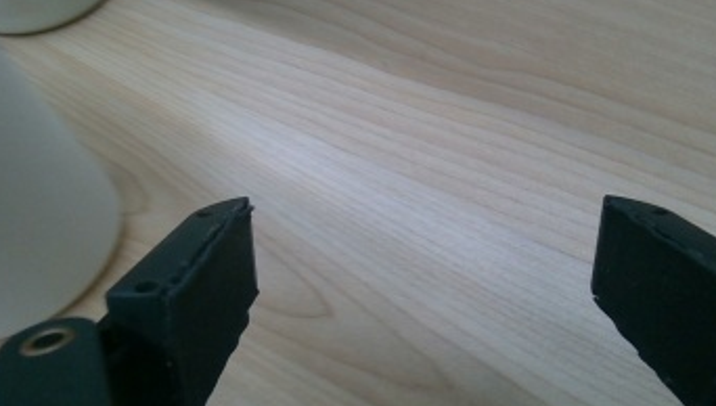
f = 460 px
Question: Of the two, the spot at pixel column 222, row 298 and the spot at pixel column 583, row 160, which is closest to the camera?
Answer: That would be the spot at pixel column 222, row 298.

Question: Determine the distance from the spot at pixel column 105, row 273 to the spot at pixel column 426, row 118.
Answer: 4.9 inches or so.

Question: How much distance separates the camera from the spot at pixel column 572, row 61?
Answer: Roughly 7.5 inches from the viewpoint.

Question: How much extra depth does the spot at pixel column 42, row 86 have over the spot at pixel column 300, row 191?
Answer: About 1.5 inches.

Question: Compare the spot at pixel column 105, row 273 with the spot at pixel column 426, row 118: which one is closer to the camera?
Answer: Going with the spot at pixel column 105, row 273.

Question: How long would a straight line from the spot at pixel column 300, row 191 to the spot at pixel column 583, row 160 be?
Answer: About 4.1 inches apart.

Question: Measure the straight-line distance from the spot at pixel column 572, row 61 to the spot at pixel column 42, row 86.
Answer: About 9.1 inches, straight-line.

